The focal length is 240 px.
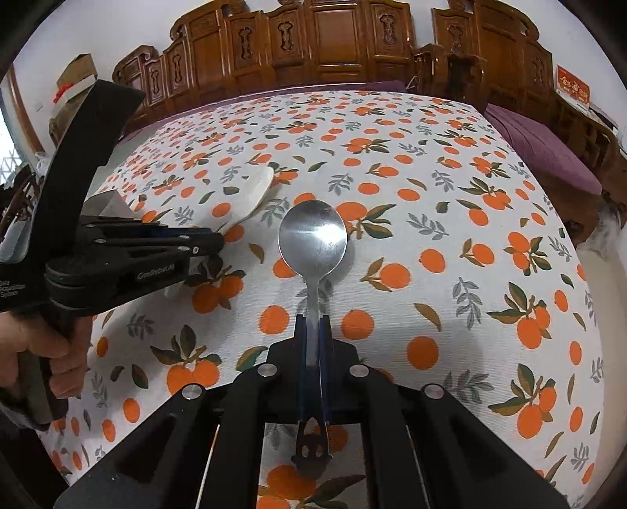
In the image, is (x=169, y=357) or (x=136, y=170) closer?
(x=169, y=357)

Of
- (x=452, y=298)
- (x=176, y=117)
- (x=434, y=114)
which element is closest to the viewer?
(x=452, y=298)

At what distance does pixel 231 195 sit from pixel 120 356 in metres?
0.198

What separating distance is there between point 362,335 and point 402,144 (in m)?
0.250

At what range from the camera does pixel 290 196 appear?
0.227 m

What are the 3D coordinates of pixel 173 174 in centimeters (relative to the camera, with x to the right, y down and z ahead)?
(-21.4, -13.8, 31.0)

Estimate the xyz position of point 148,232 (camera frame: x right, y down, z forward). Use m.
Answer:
(-0.126, -0.025, 0.154)

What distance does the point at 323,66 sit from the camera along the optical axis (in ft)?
2.766

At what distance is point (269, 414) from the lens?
0.215 feet

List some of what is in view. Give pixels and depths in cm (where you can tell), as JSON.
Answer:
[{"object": "metal spoon", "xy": [312, 235], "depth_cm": 15.3}, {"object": "purple bench", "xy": [548, 152]}, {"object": "white spoon", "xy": [256, 186], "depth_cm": 23.6}]

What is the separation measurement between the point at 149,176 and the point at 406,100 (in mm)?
519

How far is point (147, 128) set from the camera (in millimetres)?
1104

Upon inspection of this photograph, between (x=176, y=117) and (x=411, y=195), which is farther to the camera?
(x=176, y=117)

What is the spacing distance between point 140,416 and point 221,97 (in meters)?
1.422

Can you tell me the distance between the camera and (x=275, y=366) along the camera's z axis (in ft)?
0.264

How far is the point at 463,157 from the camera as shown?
0.795ft

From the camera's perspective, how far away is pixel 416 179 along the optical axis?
223 millimetres

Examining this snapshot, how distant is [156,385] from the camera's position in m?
0.133
